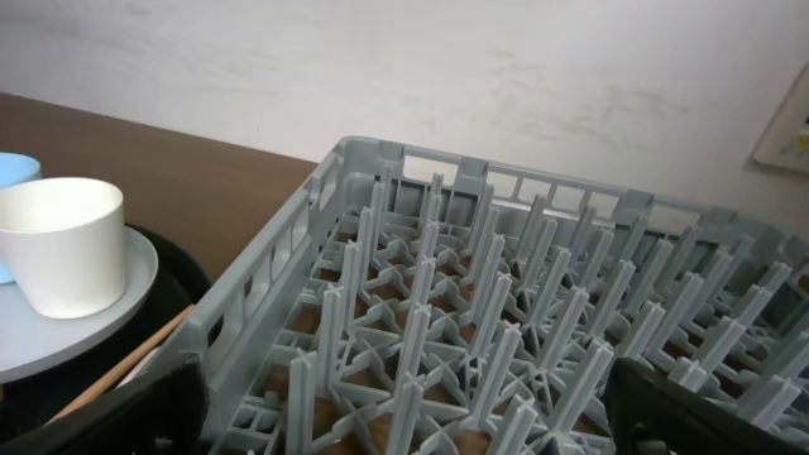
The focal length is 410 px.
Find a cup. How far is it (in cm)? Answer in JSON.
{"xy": [63, 247], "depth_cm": 25.3}
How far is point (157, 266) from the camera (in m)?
0.36
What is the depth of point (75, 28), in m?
0.62
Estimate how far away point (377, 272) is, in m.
0.40
